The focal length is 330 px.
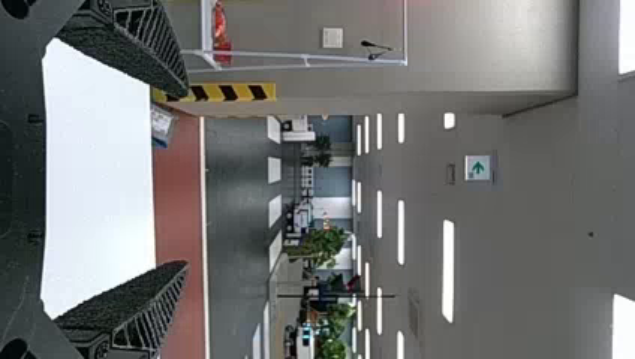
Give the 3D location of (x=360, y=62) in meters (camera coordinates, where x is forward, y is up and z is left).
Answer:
(1.959, 0.703, -0.257)

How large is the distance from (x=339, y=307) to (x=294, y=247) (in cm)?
564.9

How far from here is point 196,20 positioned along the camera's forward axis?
2.028 meters

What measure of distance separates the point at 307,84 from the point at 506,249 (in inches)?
88.25

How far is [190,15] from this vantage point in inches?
79.84

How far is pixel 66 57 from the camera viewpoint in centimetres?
36.2

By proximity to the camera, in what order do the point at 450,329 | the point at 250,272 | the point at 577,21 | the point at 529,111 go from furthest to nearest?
the point at 250,272 > the point at 450,329 > the point at 529,111 > the point at 577,21

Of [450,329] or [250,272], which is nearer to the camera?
[450,329]

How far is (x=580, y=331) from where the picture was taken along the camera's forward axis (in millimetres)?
2012

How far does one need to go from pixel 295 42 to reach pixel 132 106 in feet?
5.643

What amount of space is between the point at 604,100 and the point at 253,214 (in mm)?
4541

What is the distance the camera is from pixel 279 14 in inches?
79.88

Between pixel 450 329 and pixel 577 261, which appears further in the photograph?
pixel 450 329

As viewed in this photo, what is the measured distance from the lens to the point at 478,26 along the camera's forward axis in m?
1.999

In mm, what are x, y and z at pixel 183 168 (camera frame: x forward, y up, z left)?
(2703, 82, 1121)

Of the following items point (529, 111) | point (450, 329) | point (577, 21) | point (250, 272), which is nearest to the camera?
point (577, 21)

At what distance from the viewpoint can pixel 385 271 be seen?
8.212 metres

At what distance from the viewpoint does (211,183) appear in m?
3.364

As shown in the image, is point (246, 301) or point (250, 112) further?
point (246, 301)

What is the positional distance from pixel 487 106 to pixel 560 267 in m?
1.238

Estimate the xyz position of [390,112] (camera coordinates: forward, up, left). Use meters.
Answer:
(2.727, 0.549, -0.609)

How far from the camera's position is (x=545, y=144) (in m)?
2.307

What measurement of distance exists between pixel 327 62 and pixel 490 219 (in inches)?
87.21
